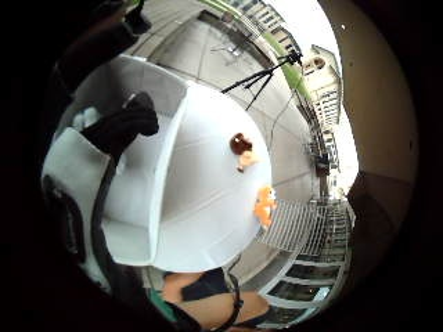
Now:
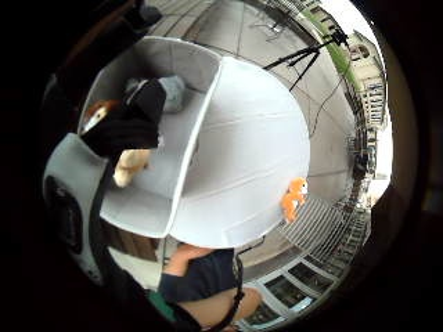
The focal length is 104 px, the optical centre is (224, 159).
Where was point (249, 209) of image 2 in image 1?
[226, 224]
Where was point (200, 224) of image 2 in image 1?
[180, 250]
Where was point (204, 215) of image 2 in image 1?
[182, 239]
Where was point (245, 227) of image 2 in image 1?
[227, 243]
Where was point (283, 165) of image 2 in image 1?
[248, 177]
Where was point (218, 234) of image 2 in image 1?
[200, 256]
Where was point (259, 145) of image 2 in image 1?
[224, 163]
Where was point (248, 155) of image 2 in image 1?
[215, 173]
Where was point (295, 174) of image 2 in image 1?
[261, 184]
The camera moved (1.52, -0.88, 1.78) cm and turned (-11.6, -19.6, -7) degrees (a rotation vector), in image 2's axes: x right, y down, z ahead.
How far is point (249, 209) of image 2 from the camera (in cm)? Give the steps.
Match in image 1: (226, 224)
Lens distortion: too large to triangulate
Depth ≈ 38.4 cm
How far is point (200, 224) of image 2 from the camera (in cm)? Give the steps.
Match in image 1: (180, 250)
Lens distortion: too large to triangulate
Depth ≈ 33.8 cm
